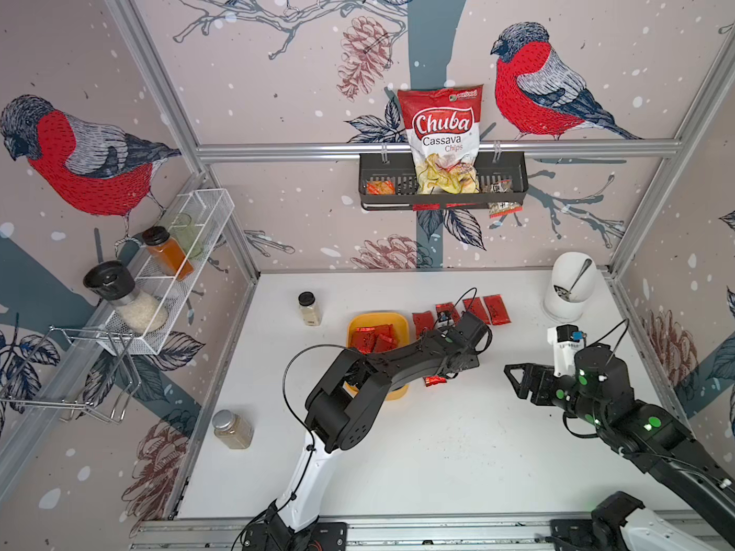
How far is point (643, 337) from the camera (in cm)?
111.8
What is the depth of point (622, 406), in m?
0.555
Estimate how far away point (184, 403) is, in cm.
91.0
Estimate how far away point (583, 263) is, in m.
1.033
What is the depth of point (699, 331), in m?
0.954
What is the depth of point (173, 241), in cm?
73.5
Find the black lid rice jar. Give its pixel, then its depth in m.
(145, 315), 0.662 m
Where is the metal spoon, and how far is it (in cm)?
(565, 294), 110.2 cm
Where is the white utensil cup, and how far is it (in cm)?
(572, 284), 105.4 cm
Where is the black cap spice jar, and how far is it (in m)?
(311, 311), 1.044 m
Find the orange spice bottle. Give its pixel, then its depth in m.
(169, 257), 0.746 m
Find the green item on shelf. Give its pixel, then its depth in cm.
(185, 233), 76.8 cm
